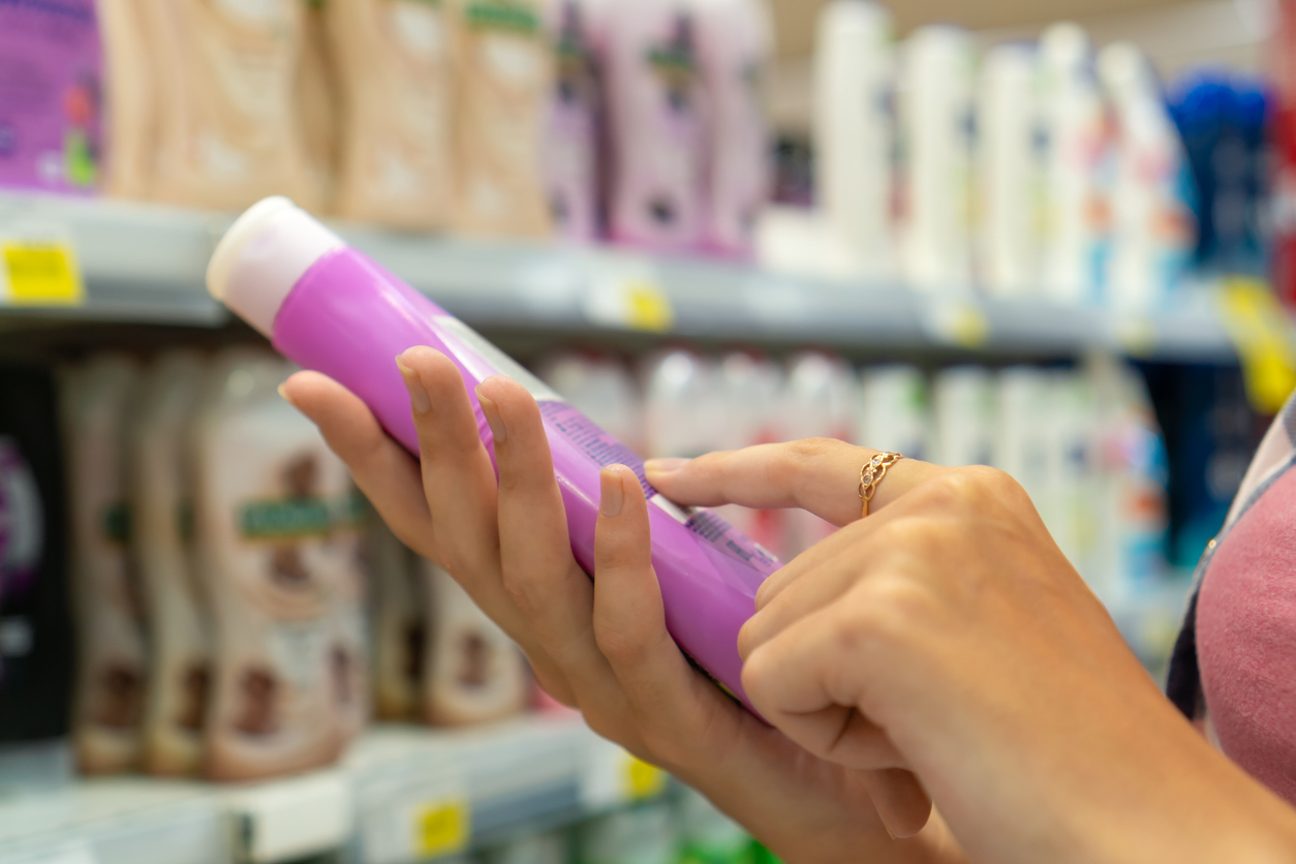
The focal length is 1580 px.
Operator: The white bottle cap near (266, 259): more than 9 inches from the lens or not? (yes/no)
Robot: yes
Operator: closer to camera: the blurred product bottle near (274, 578) or the white bottle on shelf near (1073, 166)?
Robot: The nearer one is the blurred product bottle.
Operator: Which is more close to camera, the spot at pixel (502, 715) or the spot at pixel (1236, 690)?
Robot: Going with the spot at pixel (1236, 690).
Operator: Which is the closer of the two, the spot at pixel (679, 239) or the spot at pixel (39, 411)?
Robot: The spot at pixel (39, 411) is closer.
